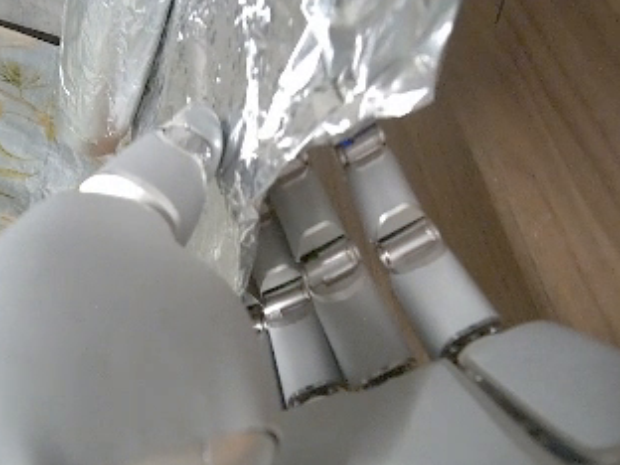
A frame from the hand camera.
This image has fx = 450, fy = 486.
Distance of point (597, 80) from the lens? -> 0.202 metres.
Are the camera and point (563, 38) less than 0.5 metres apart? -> Yep.
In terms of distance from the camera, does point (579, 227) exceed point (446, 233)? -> Nope.
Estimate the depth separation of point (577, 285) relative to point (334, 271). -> 0.077 metres.
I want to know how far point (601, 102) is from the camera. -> 0.199 metres.
